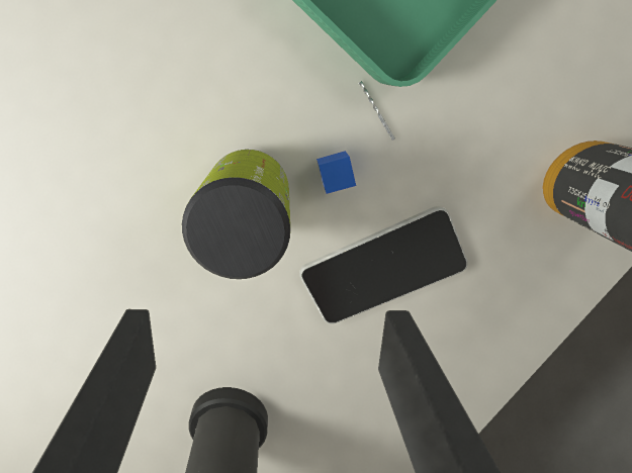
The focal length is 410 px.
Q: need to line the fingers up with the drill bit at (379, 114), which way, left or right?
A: right
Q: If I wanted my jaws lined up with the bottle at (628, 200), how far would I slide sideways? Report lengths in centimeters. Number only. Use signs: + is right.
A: +24.1
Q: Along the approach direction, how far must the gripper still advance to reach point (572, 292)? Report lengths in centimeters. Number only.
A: 25.5
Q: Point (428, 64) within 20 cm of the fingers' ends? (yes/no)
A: No.
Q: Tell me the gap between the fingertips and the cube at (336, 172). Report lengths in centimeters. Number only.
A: 24.7
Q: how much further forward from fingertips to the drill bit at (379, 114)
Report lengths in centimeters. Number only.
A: 26.2
